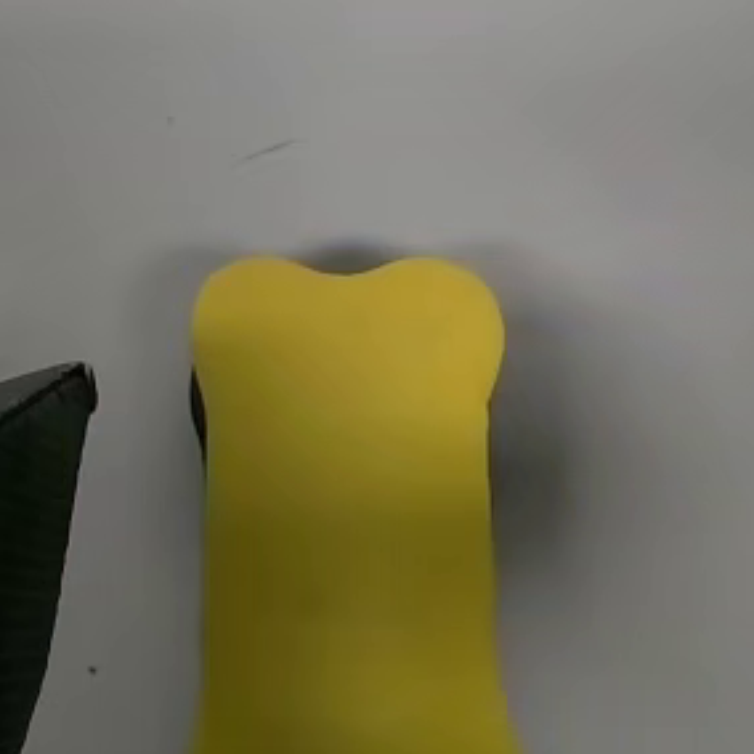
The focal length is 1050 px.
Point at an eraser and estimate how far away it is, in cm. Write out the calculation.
Position in the image: (351, 577)
Edge pixels: (203, 593), (495, 593)
Apparent size = 495 - 203 = 292 px
True size ~ 3.2 cm
Distance from the camera = focal length * true size / apparent size = 1050 * 3.2 / 292 = 11.5 cm
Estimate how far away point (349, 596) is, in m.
0.112
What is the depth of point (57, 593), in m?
0.093
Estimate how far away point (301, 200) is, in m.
0.147
